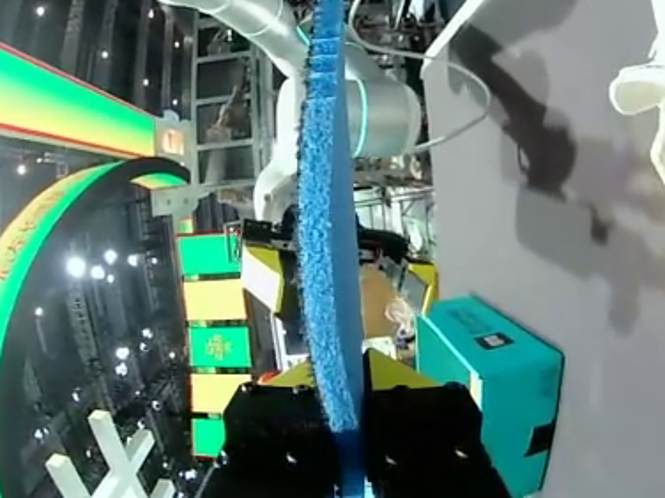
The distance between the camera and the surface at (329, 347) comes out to 62 mm.
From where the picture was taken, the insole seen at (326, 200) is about 61 mm away.
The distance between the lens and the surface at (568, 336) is 449 mm.
